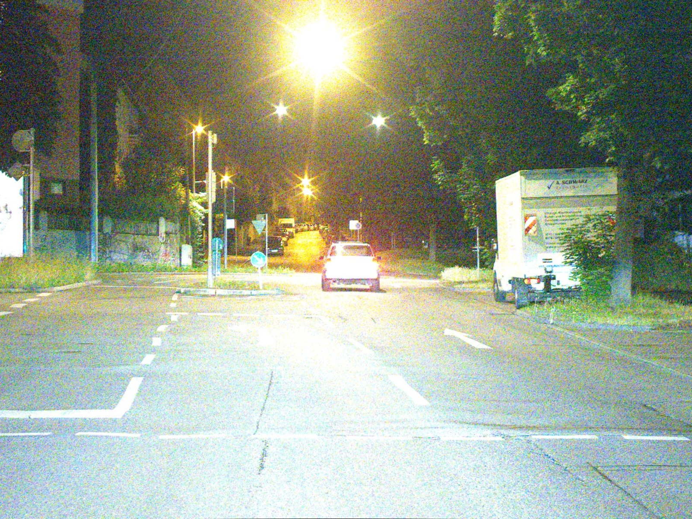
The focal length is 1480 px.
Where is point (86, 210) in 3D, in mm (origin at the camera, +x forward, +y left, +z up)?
(68772, 12066, 2261)

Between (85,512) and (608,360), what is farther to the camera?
(608,360)

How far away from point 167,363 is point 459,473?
27.8ft

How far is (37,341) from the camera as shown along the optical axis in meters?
21.1

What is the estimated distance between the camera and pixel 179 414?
1301cm

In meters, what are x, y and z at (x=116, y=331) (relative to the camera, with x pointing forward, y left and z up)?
(23.35, 3.63, -1.14)

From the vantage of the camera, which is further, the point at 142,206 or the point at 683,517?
the point at 142,206

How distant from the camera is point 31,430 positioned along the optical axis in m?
11.9

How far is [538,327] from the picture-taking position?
27002mm

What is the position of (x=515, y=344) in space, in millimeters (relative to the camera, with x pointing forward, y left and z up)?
(22644, -2581, -1297)

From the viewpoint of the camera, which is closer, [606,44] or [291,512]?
[291,512]

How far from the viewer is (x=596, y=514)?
8.43 meters

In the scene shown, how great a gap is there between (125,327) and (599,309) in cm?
946

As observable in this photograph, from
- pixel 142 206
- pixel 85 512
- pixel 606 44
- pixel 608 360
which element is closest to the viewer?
pixel 85 512

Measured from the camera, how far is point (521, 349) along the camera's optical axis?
21.6 metres

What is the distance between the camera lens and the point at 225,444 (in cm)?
1112

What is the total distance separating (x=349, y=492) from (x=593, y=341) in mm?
14696

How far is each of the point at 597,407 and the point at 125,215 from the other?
57.8m

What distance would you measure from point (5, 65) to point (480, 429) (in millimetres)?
40164

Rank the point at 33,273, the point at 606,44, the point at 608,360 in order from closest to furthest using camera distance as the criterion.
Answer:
the point at 608,360 → the point at 606,44 → the point at 33,273

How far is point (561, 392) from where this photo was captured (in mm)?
15518

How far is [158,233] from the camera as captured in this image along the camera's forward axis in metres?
71.9

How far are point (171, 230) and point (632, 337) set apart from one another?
51021mm
